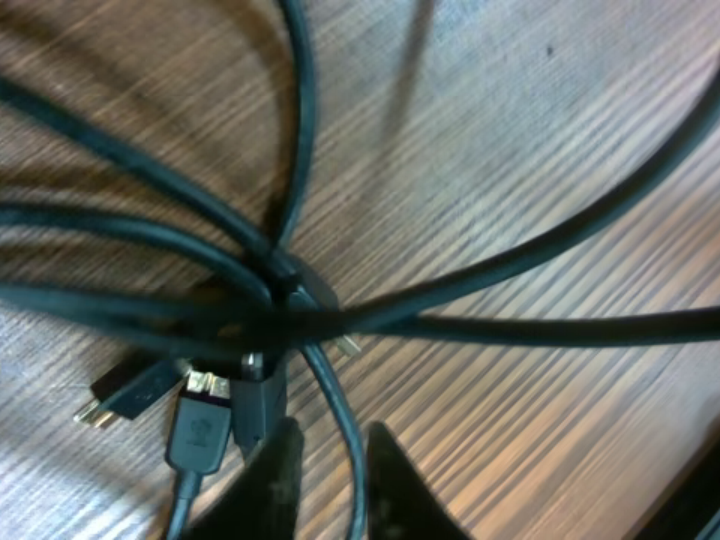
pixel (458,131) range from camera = 0.145 meters
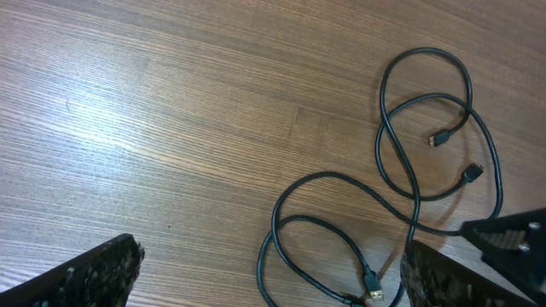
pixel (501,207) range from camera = 0.339 meters
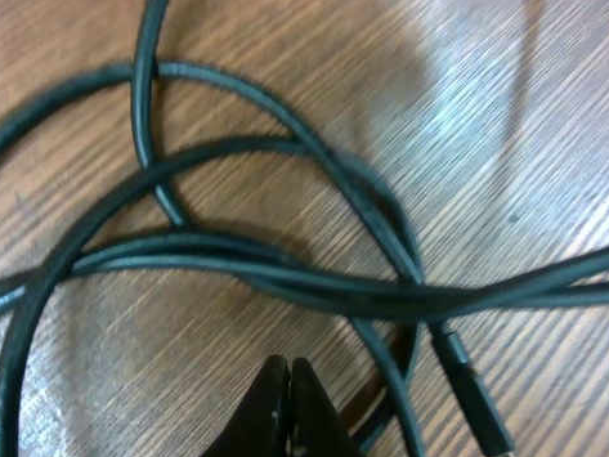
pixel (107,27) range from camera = 0.121 meters
